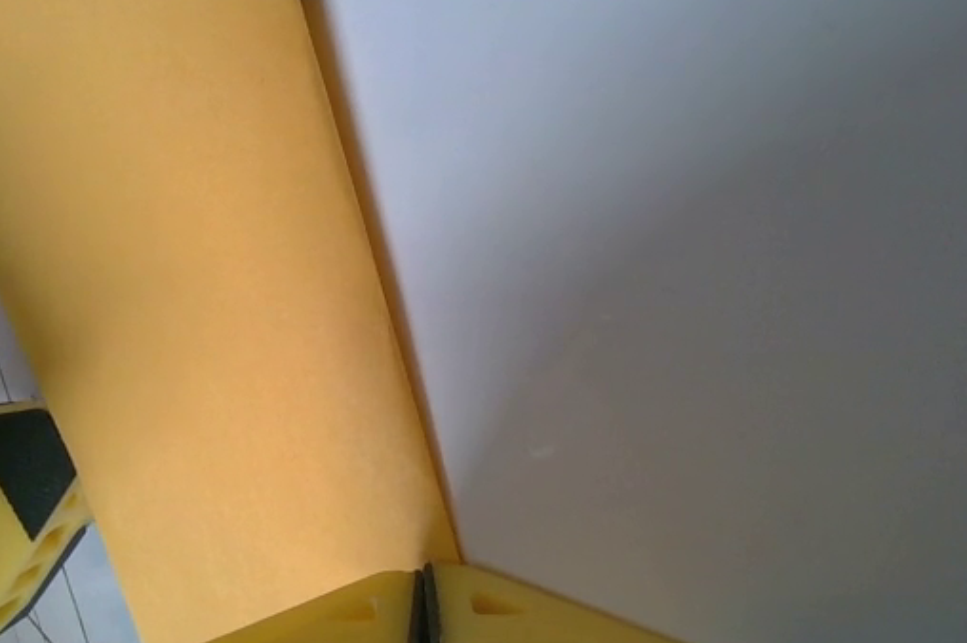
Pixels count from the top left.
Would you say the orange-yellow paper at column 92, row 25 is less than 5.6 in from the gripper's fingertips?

Yep

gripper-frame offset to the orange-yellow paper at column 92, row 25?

1.8 in to the left, then 2.5 in up, then 1.6 in forward

